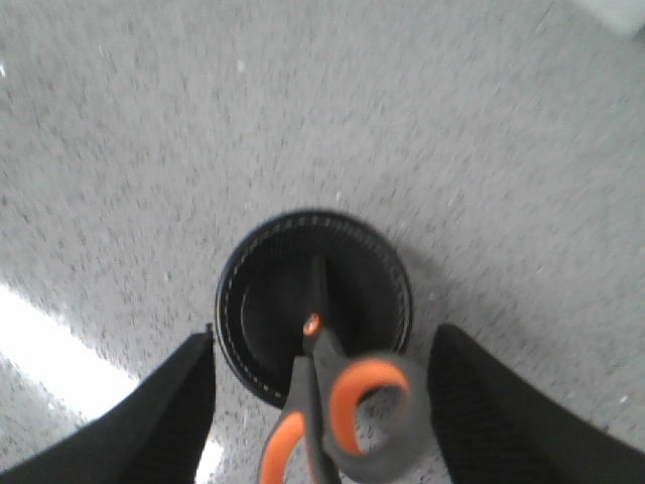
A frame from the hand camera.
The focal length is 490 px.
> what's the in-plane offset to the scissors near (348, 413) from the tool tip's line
Right by 0.006 m, down by 0.026 m.
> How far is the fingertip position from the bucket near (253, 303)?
~0.122 m.
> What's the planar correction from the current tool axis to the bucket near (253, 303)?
Left by 0.034 m, down by 0.043 m.
